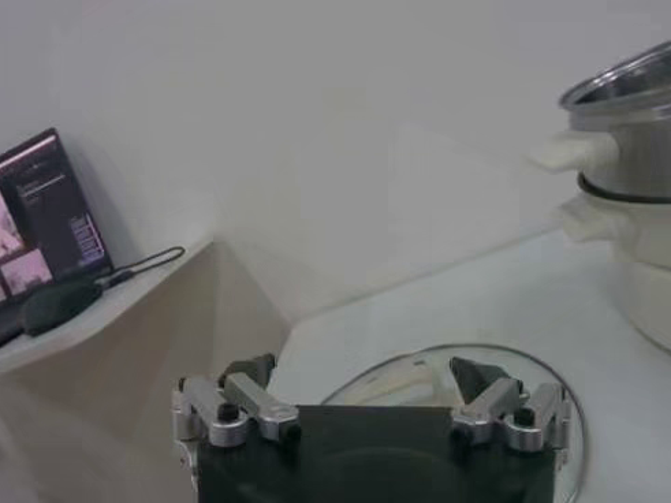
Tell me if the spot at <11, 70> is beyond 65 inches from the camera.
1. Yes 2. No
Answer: 2.
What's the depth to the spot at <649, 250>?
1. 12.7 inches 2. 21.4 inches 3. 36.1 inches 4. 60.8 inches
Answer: 1.
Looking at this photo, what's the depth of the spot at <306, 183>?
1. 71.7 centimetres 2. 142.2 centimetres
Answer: 1.
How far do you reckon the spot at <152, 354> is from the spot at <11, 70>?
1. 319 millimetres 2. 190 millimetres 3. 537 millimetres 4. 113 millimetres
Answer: 3.
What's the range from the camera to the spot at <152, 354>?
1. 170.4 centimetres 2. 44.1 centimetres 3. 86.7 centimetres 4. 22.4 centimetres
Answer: 3.
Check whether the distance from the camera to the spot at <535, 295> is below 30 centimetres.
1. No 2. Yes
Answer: 1.
